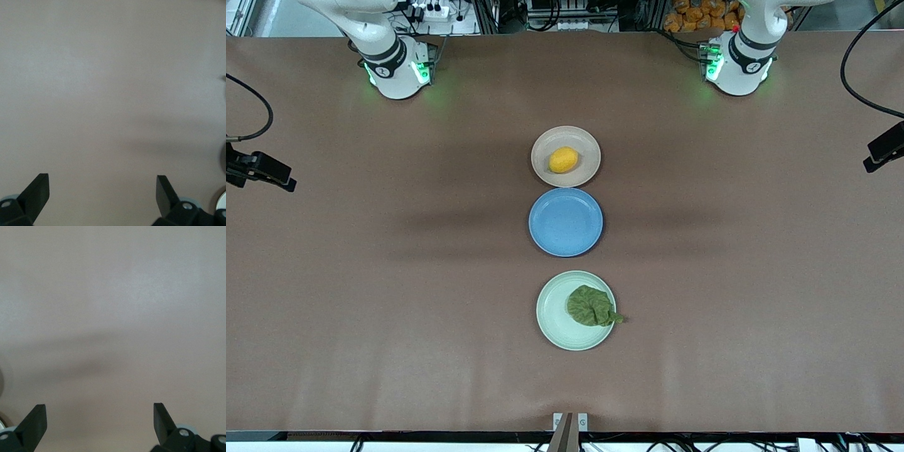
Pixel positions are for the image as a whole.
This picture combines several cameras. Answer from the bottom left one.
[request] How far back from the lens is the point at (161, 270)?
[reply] 52.4 centimeters
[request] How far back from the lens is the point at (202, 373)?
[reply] 56.4 centimeters
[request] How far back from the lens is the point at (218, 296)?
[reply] 52.7 centimeters
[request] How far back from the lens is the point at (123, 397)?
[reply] 58.7 centimeters
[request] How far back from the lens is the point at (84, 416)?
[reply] 60.3 centimeters
